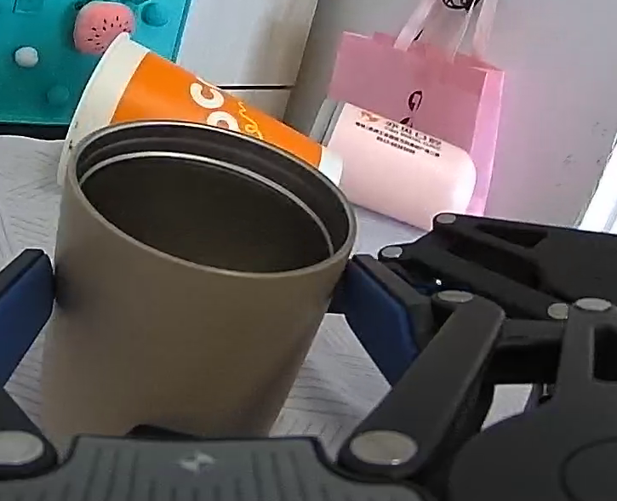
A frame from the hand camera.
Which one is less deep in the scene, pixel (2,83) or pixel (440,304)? Pixel (440,304) is closer to the camera.
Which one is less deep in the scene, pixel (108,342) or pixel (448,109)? Pixel (108,342) is closer to the camera.
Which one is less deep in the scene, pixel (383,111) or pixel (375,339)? Pixel (375,339) is closer to the camera.
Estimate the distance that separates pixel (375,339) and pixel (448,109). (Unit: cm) Estimated: 82.2 cm.
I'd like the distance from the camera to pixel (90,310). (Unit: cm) Looks like 13.1 cm.
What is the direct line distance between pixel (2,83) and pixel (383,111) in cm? Somewhere around 59.1 cm.
